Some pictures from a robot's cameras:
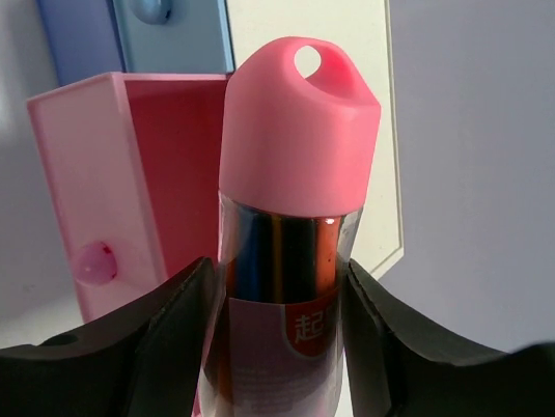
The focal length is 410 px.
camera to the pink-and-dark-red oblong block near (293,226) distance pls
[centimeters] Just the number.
10.2
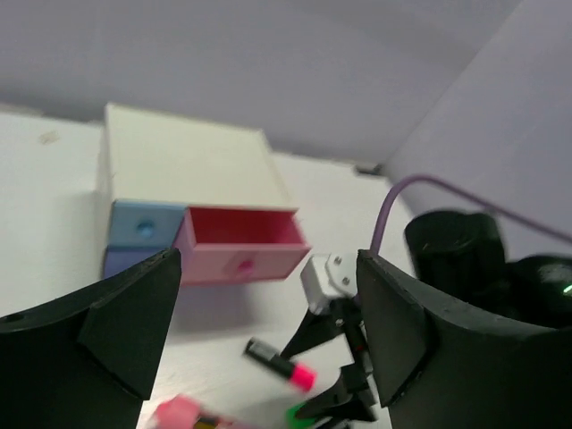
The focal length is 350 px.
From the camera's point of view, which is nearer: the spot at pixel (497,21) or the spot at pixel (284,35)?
spot at pixel (284,35)
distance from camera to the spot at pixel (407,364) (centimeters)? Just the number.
8.8
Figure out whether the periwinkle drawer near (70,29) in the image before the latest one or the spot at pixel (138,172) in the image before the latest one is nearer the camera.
spot at pixel (138,172) in the image before the latest one
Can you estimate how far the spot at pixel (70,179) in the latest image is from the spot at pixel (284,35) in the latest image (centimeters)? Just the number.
46.4
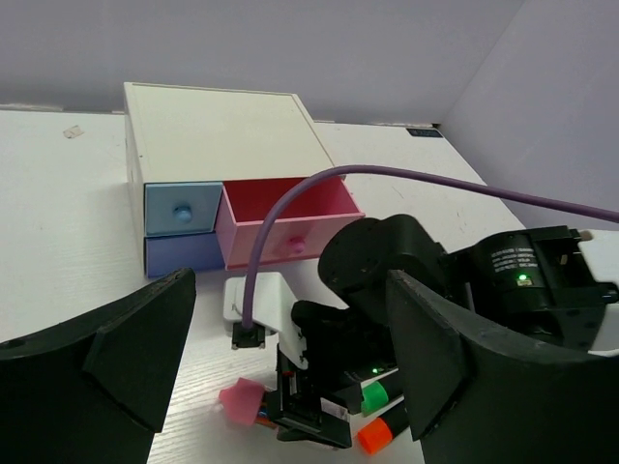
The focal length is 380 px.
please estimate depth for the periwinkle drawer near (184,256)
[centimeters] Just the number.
45.8
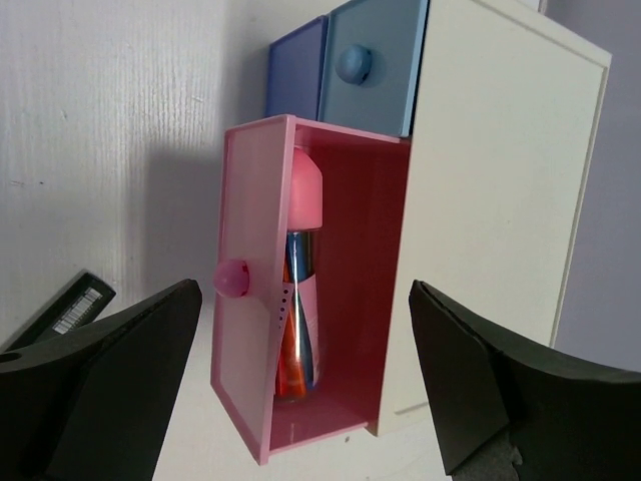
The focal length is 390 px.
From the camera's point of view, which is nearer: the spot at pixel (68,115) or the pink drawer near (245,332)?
pink drawer near (245,332)
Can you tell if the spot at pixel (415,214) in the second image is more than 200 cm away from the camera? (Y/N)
N
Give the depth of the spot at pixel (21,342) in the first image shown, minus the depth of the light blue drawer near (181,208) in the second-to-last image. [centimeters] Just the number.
-12.7
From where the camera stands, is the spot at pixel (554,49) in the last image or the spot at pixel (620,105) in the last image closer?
spot at pixel (554,49) in the last image
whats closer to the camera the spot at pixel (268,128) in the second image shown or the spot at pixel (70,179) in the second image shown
spot at pixel (70,179) in the second image shown
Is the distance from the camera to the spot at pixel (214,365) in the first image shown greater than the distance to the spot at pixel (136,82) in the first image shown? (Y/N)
N
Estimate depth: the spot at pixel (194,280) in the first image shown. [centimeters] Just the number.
11.7
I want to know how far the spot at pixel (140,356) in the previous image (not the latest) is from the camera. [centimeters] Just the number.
10.1
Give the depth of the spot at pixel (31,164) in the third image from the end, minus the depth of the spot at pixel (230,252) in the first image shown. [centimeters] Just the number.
42.2
